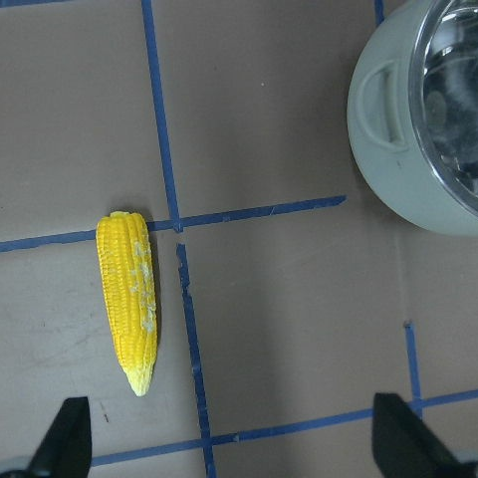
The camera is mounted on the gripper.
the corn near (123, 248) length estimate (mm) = 185
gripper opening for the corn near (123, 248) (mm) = 49
